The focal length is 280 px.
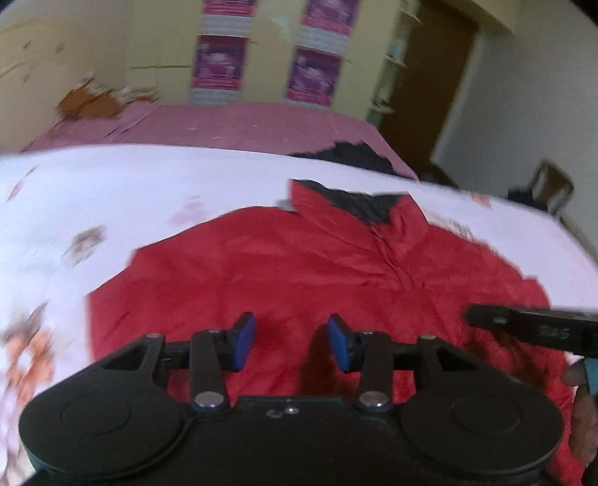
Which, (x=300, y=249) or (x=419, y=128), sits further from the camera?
(x=419, y=128)

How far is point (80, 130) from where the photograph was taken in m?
0.91

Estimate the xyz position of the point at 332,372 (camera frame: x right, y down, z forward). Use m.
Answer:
(0.023, 0.072, 0.157)

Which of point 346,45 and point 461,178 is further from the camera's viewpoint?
point 461,178

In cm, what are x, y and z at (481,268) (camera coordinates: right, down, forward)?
(22.9, 1.8, 28.6)

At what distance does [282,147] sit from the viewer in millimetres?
1057

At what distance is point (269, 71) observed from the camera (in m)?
1.75

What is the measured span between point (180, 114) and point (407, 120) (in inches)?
89.39

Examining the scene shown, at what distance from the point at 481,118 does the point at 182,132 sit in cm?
271.8

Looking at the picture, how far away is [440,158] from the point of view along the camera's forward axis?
9.296ft

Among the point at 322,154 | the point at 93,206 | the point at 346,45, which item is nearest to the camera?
the point at 93,206

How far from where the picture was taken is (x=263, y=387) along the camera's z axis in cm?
14.6

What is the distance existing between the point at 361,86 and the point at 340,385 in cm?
230.7

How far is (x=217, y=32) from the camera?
1.47 metres

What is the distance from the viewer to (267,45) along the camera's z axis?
1.60 metres

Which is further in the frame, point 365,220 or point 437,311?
point 365,220

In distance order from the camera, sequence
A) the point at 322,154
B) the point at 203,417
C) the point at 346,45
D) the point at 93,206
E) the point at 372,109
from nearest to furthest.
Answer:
1. the point at 203,417
2. the point at 93,206
3. the point at 322,154
4. the point at 346,45
5. the point at 372,109

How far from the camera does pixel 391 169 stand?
3.195ft

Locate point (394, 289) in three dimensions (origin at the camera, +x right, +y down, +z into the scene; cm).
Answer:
(8.4, 2.9, 22.3)

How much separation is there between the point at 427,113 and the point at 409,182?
8.914ft

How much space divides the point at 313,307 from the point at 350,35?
221.1 cm

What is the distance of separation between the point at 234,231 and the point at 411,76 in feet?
9.35

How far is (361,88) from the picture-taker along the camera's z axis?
1.91 metres
